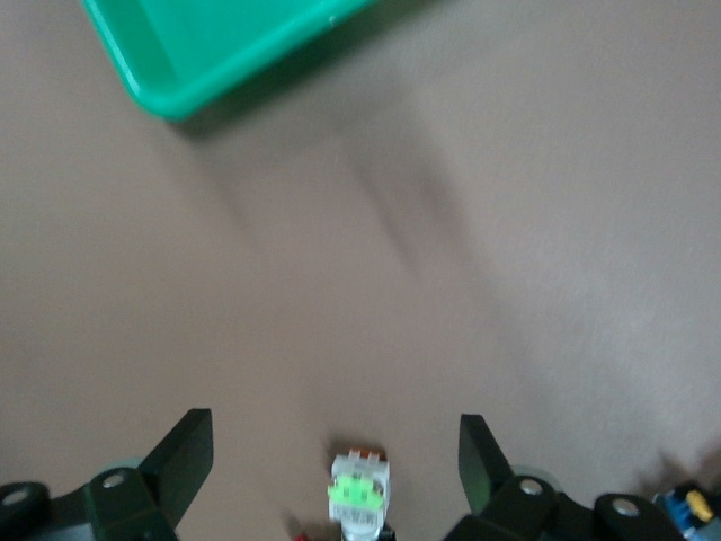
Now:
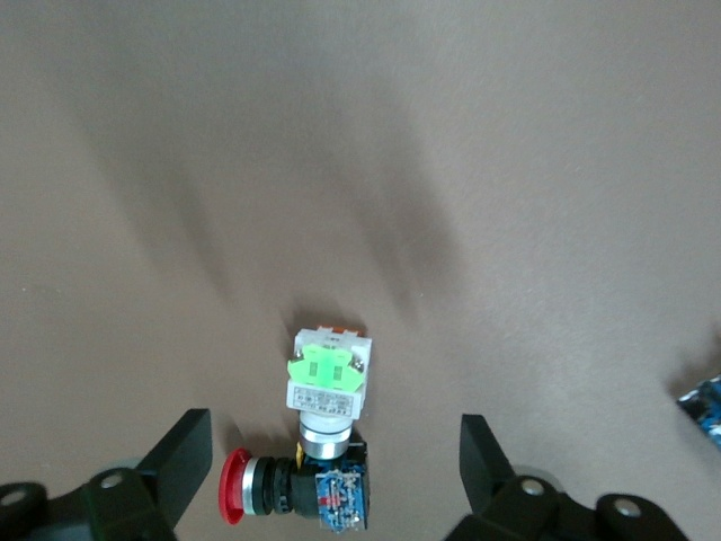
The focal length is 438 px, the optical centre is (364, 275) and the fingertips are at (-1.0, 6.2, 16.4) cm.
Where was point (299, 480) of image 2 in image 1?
out of view
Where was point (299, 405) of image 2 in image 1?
[338, 516]
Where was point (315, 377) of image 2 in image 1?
[348, 498]
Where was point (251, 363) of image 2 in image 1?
[302, 473]
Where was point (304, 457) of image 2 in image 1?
out of view
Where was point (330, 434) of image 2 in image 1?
[364, 535]
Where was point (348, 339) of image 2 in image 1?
[371, 465]
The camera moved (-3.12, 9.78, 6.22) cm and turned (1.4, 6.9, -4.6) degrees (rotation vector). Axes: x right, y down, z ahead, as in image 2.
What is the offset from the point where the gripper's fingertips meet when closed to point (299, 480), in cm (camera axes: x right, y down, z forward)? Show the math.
Same point in image 1: out of view, so can't triangulate
Depth: about 22.4 cm
Right of the camera = (x - centre x) * depth / focal length = (299 - 364) * 22.4 / 438 = -3.3 cm
Down from the camera = (y - centre y) * depth / focal length = (480 - 275) * 22.4 / 438 = 10.5 cm
From the fingertips = (right, down, depth) - fingertips = (-3.3, 10.5, 22.4) - (-1.0, 6.2, 16.4) = (-2.3, 4.3, 6.0) cm
Is that point where the fingertips would close? no
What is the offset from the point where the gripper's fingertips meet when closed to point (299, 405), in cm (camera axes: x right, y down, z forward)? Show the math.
Same point in image 1: (338, 516)
Lens distortion: small
Without the rotation = (338, 516) rotated by (-1.4, -6.9, 4.6) degrees = (263, 529)
Shift in y = 529 - 405 = 124 px
Pixels from centre = 529 - 275 = 254 px
Depth = (focal length * move down - pixels from centre * move ahead) / shift = (438 * 9.78 - 254 * 6.22) / 124 = (4283.64 - 1579.88) / 124 = 2703.76 / 124 = 21.8 cm
Right of the camera = (x - centre x) * depth / focal length = (299 - 364) * 21.8 / 438 = -3.2 cm
Down from the camera = (y - centre y) * depth / focal length = (405 - 275) * 21.8 / 438 = 6.5 cm
From the fingertips = (right, down, depth) - fingertips = (-3.2, 6.5, 21.8) - (-1.0, 6.2, 16.4) = (-2.2, 0.3, 5.4) cm
Is that point where the fingertips would close? no
